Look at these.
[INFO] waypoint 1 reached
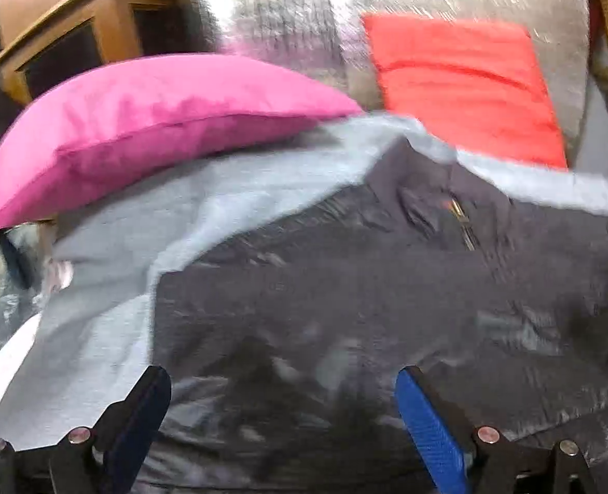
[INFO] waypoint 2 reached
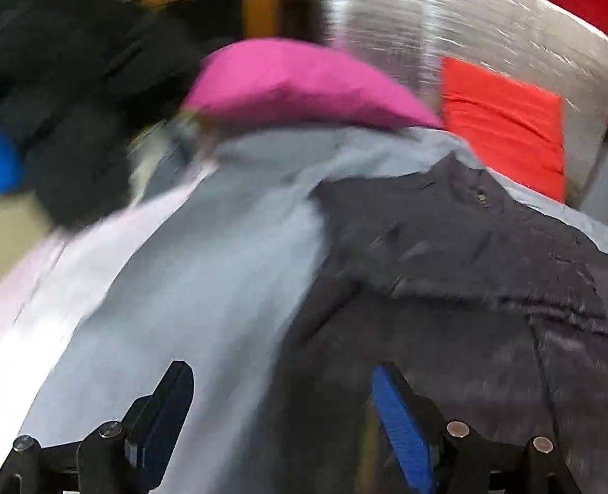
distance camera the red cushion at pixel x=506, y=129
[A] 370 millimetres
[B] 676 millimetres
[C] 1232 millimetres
B

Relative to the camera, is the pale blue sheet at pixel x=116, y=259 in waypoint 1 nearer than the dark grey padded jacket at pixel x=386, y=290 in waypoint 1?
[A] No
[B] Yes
A

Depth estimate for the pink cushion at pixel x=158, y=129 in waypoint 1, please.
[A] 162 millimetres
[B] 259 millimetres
B

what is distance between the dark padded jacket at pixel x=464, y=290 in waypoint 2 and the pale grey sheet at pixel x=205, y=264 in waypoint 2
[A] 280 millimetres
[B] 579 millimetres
A

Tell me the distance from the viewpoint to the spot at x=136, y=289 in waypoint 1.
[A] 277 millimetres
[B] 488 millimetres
A

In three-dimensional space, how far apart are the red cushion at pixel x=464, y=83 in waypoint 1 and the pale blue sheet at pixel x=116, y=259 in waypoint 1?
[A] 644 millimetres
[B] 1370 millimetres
A

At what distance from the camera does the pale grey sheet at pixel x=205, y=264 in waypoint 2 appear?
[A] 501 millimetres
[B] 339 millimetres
B

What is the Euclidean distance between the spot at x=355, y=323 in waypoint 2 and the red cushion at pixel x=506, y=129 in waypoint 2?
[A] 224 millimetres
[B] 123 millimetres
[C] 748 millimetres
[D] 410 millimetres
C

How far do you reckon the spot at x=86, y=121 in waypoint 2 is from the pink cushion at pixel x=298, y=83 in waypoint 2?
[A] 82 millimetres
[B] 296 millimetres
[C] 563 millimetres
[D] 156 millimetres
B

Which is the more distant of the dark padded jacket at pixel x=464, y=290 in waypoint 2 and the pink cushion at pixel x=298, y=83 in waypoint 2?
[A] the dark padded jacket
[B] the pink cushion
B

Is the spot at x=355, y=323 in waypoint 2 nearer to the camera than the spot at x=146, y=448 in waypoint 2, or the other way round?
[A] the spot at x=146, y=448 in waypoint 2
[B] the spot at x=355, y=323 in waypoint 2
A

